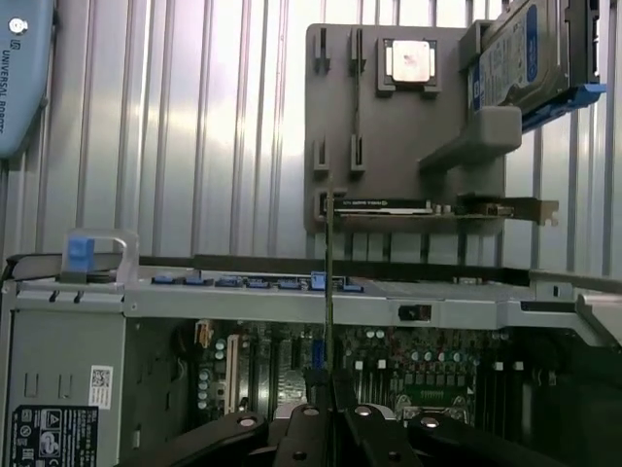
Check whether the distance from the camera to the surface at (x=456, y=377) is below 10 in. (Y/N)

N

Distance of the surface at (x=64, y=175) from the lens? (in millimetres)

About 388 mm from the camera.

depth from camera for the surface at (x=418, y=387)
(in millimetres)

It's roughly 375 mm from the lens.

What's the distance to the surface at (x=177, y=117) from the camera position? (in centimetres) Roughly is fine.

Looks like 39 cm.

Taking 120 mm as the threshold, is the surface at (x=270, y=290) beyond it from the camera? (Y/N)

Y

